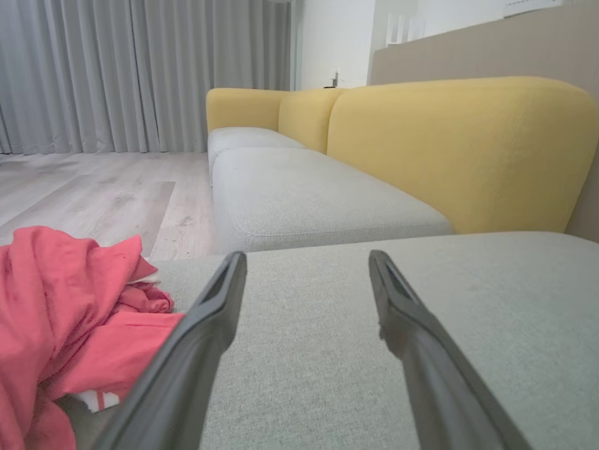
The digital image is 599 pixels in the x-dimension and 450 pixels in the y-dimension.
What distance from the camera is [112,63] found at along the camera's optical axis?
10.136 ft

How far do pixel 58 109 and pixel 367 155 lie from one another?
3.386 m

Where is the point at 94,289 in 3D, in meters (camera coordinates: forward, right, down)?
(0.245, -0.166, 0.052)

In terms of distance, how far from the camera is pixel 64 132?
124.91 inches

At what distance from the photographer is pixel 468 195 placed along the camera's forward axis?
767mm

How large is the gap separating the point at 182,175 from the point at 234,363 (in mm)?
2455

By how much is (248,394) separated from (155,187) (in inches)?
84.42

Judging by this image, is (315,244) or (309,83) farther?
(309,83)

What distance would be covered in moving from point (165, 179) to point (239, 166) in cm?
147.8

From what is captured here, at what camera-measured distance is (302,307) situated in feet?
1.043

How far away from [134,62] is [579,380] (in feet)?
12.810

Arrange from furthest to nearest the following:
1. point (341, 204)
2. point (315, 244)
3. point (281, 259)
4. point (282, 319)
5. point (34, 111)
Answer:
point (34, 111) → point (341, 204) → point (315, 244) → point (281, 259) → point (282, 319)

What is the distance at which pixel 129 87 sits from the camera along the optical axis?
3.200 meters

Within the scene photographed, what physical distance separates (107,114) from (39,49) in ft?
2.488

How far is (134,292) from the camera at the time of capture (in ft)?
0.879

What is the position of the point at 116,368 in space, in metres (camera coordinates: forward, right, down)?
(0.196, -0.121, 0.095)

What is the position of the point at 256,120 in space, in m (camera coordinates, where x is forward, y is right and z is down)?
(2.797, -0.382, -0.941)

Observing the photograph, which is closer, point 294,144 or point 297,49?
point 294,144

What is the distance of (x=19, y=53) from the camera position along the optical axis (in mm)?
2834

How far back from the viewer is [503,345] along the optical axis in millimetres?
273

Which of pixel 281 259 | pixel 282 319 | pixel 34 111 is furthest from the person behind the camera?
pixel 34 111

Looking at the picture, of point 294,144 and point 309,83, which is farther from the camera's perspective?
point 309,83

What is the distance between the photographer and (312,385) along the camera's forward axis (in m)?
0.231
